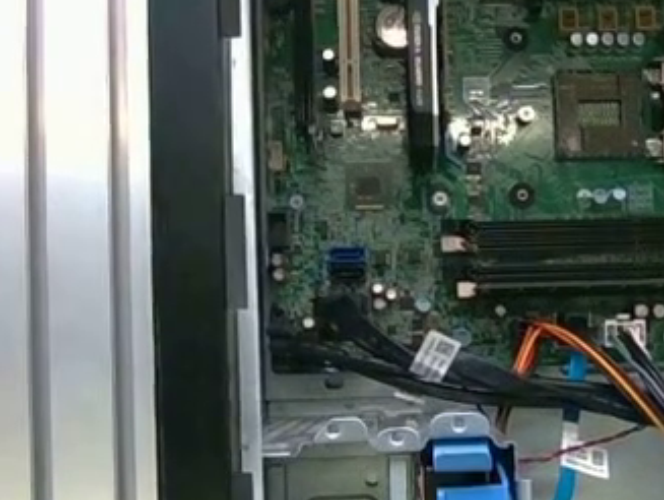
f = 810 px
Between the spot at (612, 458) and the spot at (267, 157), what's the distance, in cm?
21.9 cm.
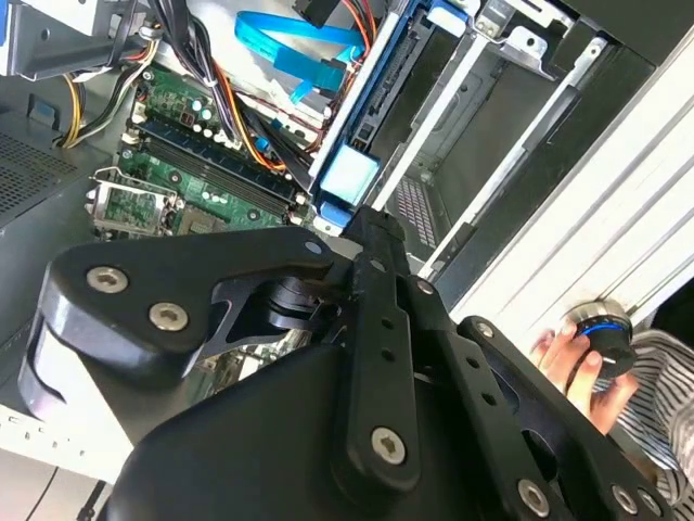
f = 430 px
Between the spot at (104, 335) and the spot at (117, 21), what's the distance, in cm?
27.4 cm.
